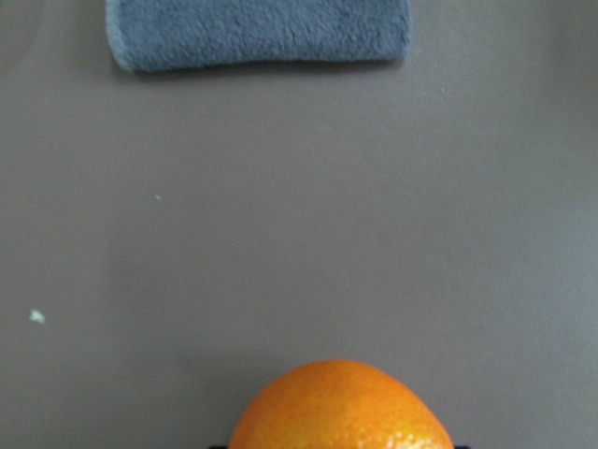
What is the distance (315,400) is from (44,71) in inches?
6.78

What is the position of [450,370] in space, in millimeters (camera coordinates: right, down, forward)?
(60, 59, 171)

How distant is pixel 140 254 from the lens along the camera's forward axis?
0.18 m

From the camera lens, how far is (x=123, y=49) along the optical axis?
0.575 ft

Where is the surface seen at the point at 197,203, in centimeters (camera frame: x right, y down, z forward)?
(-4.2, -0.8, 17.9)

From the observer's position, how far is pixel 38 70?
7.21 inches

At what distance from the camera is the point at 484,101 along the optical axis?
0.585 feet

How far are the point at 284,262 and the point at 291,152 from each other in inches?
1.79

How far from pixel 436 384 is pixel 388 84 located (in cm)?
12.3

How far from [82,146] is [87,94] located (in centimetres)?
2.2

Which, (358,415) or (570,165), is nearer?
(358,415)

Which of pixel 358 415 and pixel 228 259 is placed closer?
pixel 358 415

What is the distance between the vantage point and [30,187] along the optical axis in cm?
18.0

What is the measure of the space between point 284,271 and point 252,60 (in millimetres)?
89

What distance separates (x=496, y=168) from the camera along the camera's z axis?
0.18 m

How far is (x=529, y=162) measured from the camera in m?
0.18

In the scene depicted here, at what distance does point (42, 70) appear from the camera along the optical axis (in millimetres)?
183

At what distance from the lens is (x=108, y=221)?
17.9 cm

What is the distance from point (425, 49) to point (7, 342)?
0.693ft

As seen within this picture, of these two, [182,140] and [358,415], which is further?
[182,140]

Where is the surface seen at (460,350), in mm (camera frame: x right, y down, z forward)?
(64, 51, 172)
